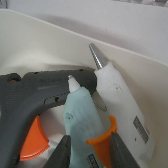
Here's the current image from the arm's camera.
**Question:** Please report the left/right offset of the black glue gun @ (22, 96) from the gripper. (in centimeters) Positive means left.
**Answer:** 6.8

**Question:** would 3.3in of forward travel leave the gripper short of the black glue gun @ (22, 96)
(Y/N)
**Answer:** N

